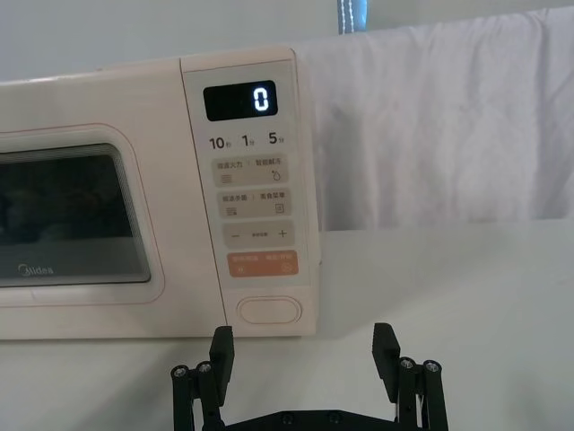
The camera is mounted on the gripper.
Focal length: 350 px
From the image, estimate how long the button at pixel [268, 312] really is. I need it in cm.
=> 5.8 centimetres
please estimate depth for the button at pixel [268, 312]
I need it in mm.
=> 313 millimetres
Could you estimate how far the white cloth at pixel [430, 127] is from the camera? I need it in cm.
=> 59.1 centimetres
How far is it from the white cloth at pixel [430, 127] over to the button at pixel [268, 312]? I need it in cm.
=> 44.7 centimetres
